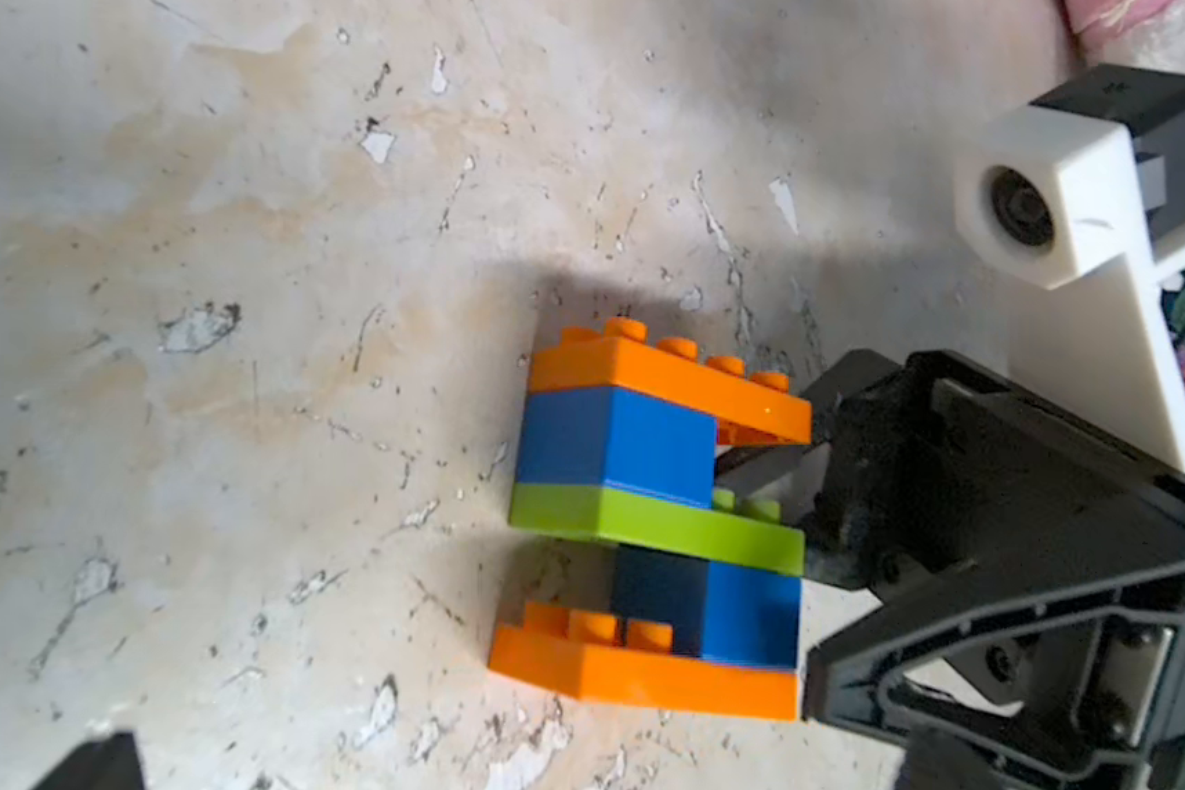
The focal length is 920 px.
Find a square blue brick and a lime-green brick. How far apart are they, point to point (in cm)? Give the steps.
Square blue brick: pixel (601, 435), depth: about 19.4 cm
Lime-green brick: pixel (565, 510), depth: about 19.6 cm
Difference in the image plane: about 1.7 cm
Depth difference = 19.6 - 19.4 = 0.2 cm
Straight-line distance = sqrt(difference in the image plane^2 + depth difference^2) = sqrt(1.7^2 + 0.2^2) = 1.7 cm
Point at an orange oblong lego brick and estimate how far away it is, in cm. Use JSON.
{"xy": [758, 412], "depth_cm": 22.1}
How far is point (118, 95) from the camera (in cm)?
15.9
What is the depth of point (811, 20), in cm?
33.4
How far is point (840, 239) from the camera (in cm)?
33.2
